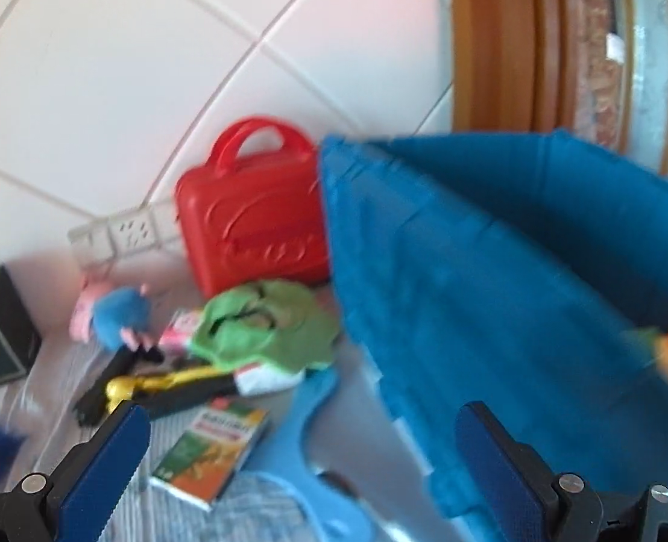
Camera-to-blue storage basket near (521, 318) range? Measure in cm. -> Roughly 16.2cm
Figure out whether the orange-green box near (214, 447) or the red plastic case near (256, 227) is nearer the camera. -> The orange-green box
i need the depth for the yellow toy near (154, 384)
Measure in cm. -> Roughly 44.2cm
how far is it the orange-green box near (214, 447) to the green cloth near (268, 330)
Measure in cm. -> Roughly 16.3cm
